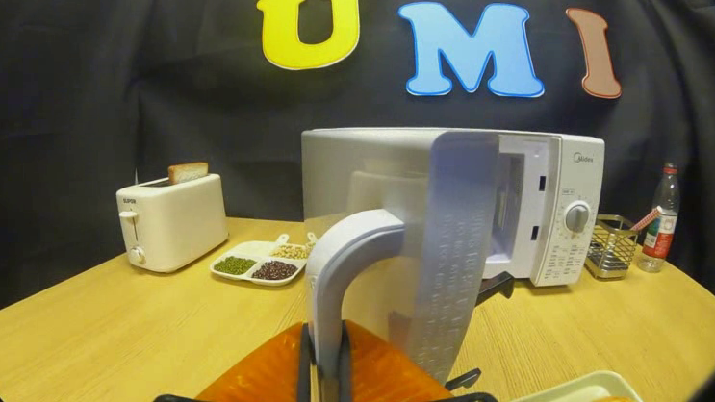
### Identify the one closer to the camera: the point at <456, 163> or the bench seen at <123, 333>.
In the comparison between the point at <456, 163> and the bench seen at <123, 333>, the closer to the camera is the point at <456, 163>.

### Give the depth of the point at <280, 143> relative to the camera.
From the lens, the point at <280, 143> is about 76.8 cm away.

### What's the spatial distance between the bench seen at <123, 333> and the point at <125, 394>?
Measured in 3D, the distance from the bench seen at <123, 333> to the point at <125, 394> is 11.9 cm.

### Estimate the camera's range to the point at <233, 396>.
In this image, the depth of the point at <233, 396> is roughly 7.4 cm.

### The point at <472, 270> vs the point at <190, 107>, which is nearer the lens?
In this photo, of the point at <472, 270> and the point at <190, 107>, the one closer to the camera is the point at <472, 270>.

### What's the camera depth reading for the point at <145, 305>?
The distance from the camera to the point at <145, 305> is 34.4 cm.

### How far is the point at <125, 394> from me, looking through this camera?
In camera coordinates, the point at <125, 394> has a depth of 17.1 cm.

